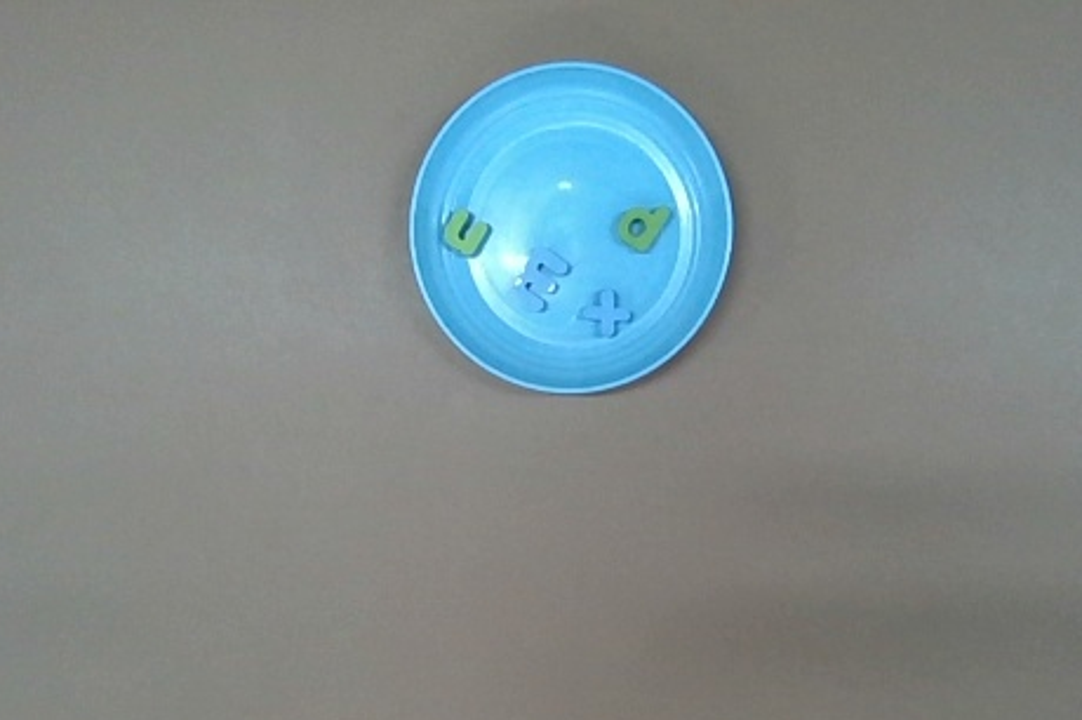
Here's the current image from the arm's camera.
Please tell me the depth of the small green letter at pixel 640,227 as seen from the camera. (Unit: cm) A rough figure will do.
Around 57 centimeters.
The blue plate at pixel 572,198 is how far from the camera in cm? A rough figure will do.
I'd estimate 58 centimeters.
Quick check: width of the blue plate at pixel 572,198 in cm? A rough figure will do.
Around 20 centimeters, I'd say.
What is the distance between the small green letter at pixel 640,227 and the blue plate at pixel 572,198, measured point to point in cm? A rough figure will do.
Looks like 5 centimeters.
